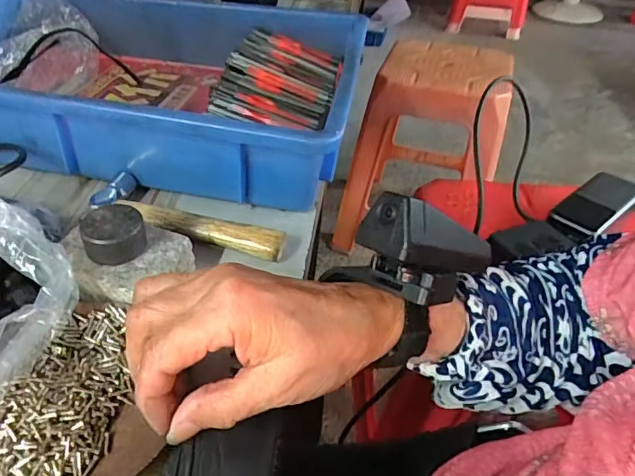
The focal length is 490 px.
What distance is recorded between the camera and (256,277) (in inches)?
8.60

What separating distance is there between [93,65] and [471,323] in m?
0.518

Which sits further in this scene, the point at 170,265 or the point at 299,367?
the point at 170,265

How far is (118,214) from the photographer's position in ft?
0.971

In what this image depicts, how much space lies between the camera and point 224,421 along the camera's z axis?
0.709 feet

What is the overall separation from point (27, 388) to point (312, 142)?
0.224 metres

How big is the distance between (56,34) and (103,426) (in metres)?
0.506

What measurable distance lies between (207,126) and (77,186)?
146mm

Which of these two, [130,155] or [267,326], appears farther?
[130,155]

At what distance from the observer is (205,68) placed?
1.942 ft

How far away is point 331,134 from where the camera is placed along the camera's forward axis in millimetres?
340

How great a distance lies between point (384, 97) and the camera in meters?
1.120

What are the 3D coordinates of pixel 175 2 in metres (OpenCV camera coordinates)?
(-0.167, -0.274, 0.560)

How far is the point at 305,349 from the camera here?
0.705ft

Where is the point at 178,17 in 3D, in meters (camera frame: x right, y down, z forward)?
(-0.167, -0.262, 0.573)

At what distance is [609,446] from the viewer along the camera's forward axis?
22.4 centimetres

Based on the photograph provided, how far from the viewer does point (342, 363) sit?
0.738ft

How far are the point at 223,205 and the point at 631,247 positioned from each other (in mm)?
272

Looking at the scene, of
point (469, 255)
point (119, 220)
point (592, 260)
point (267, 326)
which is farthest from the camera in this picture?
point (592, 260)

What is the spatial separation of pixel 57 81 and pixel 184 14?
0.166 meters

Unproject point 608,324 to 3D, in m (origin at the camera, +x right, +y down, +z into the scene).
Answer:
(0.162, 0.049, 0.302)

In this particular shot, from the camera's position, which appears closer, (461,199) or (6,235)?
(6,235)

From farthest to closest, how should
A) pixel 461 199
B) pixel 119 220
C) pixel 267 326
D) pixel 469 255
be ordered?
pixel 461 199
pixel 119 220
pixel 469 255
pixel 267 326
